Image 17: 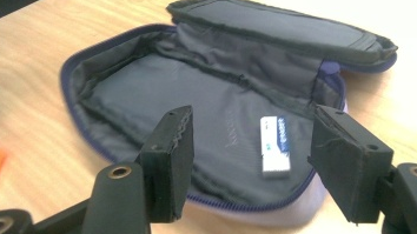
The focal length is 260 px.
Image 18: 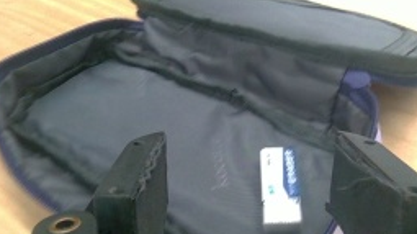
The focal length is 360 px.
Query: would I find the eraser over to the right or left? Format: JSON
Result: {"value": "right"}
